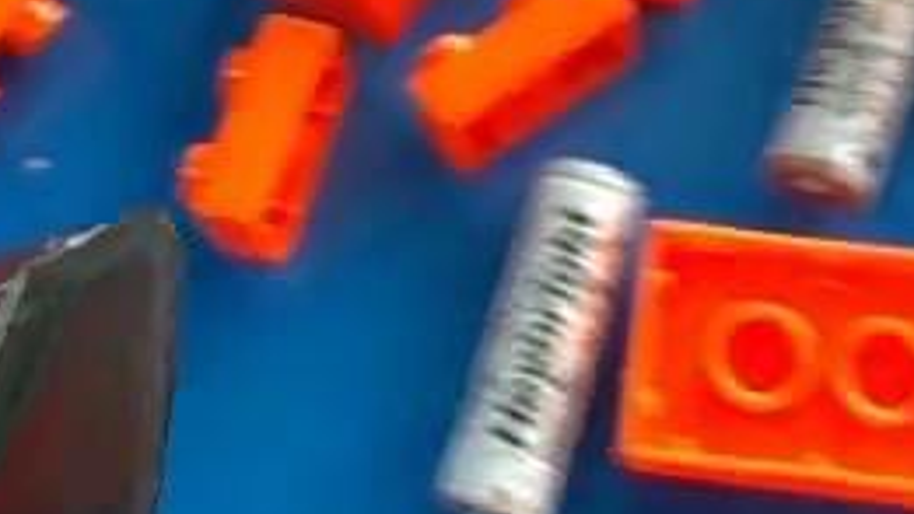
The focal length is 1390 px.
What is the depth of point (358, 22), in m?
0.192
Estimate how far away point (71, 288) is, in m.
0.076
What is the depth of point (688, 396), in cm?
15.7
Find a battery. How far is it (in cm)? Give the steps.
Pixel: (506, 459)
Endpoints: (489, 327), (596, 360)
Span in pixels = sqrt((596 - 489)**2 + (360 - 327)**2) = 112 px
True span ~ 1.3 cm
Distance from the camera = focal length * true span / span in pixels = 1390 * 1.3 / 112 = 16.1 cm
